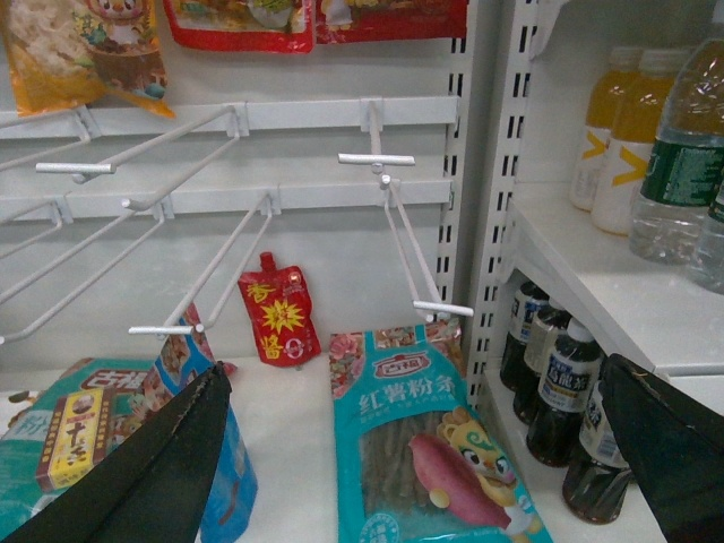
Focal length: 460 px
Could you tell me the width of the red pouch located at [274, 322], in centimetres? 9 cm
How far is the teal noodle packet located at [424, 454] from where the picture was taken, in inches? 19 in
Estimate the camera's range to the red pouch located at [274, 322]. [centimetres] 66 cm
